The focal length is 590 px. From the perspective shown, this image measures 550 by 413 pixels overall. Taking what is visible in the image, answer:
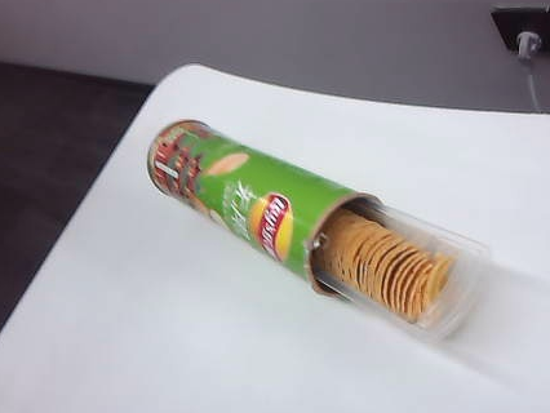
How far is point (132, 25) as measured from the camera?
1643 mm

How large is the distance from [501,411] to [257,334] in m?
0.181

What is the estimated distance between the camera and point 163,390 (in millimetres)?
447

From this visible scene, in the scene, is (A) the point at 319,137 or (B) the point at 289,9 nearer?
(A) the point at 319,137

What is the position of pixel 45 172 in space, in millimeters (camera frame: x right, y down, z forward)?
(-839, -124, 2273)

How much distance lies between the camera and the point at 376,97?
1.260 metres

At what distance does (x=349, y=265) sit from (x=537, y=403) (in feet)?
0.411

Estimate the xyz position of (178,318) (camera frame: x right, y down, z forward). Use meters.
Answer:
(-0.076, 0.089, 0.476)

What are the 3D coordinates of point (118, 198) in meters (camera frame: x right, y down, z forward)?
(-0.158, -0.008, 0.615)

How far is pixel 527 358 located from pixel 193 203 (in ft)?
0.851

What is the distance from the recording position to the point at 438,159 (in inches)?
15.97

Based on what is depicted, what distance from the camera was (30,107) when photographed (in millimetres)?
2625

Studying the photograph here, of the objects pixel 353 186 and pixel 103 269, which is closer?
pixel 353 186

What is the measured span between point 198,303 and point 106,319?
104mm

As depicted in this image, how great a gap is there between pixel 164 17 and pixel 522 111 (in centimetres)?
89.5

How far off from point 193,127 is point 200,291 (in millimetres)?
132

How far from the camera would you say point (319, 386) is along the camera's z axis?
14.53 inches

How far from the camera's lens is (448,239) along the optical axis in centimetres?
36.9

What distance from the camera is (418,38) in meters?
0.994

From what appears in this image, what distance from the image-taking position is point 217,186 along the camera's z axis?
16.40 inches

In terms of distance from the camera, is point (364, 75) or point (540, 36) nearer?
point (540, 36)

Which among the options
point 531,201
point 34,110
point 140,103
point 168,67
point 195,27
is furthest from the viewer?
point 34,110

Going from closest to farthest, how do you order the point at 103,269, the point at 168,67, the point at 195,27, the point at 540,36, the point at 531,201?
the point at 531,201
the point at 103,269
the point at 540,36
the point at 195,27
the point at 168,67
